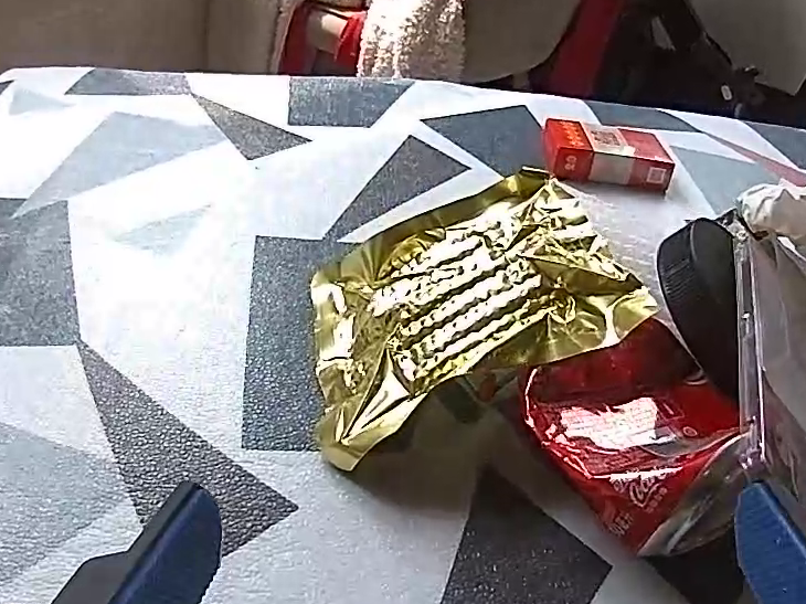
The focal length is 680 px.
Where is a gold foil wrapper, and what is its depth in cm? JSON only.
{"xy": [499, 279], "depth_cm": 25.7}
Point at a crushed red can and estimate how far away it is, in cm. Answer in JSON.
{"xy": [628, 419], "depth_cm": 24.2}
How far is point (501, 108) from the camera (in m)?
0.56
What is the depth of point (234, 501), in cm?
22.1
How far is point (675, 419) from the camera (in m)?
0.25
